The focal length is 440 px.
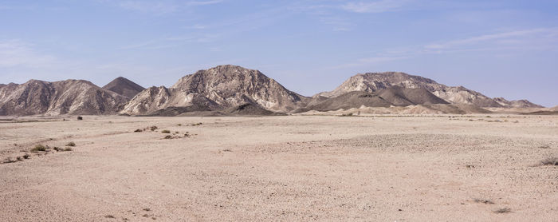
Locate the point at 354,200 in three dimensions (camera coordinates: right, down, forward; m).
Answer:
(2.13, 2.51, 12.38)

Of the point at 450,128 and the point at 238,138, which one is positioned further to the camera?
the point at 450,128

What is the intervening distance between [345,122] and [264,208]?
146ft

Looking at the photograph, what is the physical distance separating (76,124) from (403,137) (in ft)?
147

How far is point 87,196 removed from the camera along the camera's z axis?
12.4m

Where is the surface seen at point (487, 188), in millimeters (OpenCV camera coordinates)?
(6430, 2398, 13516)

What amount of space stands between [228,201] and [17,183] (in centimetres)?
739

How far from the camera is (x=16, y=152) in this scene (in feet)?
76.3

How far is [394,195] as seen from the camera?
1289cm

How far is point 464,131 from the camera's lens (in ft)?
120

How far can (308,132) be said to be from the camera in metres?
37.7

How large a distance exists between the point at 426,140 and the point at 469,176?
1132 centimetres

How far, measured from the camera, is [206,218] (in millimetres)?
10539

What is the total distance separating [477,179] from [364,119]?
51546mm

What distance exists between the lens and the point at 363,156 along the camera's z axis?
21016 mm

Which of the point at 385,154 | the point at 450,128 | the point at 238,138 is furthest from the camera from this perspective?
the point at 450,128

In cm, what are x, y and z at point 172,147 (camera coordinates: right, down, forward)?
(-631, 215, 2598)

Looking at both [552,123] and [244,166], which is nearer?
[244,166]

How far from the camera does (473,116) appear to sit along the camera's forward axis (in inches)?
3029

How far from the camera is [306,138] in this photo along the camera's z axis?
30438 millimetres

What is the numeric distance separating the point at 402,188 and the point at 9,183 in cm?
1264

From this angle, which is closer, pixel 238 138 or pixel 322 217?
pixel 322 217

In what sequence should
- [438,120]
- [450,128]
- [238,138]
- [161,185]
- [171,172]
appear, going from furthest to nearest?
[438,120], [450,128], [238,138], [171,172], [161,185]
